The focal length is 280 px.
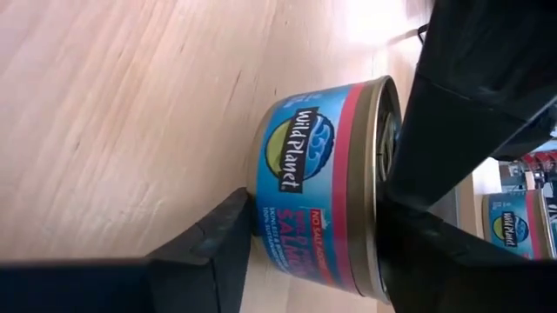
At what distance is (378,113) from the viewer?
0.304 feet

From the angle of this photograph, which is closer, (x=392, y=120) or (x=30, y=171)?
(x=30, y=171)

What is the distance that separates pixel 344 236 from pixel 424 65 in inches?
2.02

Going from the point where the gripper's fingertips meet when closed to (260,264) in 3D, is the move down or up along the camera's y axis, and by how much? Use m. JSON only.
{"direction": "down", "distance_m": 0.025}

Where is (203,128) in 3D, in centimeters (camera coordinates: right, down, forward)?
(-2.6, -1.0, 10.1)

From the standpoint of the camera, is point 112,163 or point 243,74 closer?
point 112,163

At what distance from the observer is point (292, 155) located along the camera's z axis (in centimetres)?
9.2

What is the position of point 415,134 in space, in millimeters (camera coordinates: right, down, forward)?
(35, -6, 70)

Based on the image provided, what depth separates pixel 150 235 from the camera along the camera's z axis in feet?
0.274

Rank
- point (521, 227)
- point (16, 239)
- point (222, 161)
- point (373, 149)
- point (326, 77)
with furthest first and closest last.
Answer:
point (521, 227), point (326, 77), point (222, 161), point (373, 149), point (16, 239)

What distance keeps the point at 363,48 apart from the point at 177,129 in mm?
164

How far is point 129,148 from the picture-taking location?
82 millimetres

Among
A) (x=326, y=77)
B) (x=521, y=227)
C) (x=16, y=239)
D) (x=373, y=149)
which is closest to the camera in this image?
(x=16, y=239)

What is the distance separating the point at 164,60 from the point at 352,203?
0.075m

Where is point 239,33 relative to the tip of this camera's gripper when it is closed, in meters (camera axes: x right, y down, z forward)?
(-0.026, -0.070, 0.009)

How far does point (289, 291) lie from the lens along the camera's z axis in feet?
0.406

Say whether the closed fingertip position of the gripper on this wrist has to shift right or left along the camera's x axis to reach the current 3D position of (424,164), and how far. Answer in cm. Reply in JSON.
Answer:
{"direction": "right", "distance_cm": 2.9}

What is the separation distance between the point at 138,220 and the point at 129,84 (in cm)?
4.0

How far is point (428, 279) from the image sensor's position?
0.210 feet

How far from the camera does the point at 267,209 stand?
95mm

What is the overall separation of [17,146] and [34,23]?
31 millimetres

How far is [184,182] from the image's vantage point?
9.3 cm

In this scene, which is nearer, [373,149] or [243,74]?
[373,149]

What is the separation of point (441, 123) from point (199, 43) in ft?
0.274

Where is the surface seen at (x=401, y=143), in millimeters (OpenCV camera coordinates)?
(33, -3, 74)

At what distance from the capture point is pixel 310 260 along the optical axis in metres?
0.093

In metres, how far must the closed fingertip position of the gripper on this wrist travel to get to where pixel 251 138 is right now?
0.034
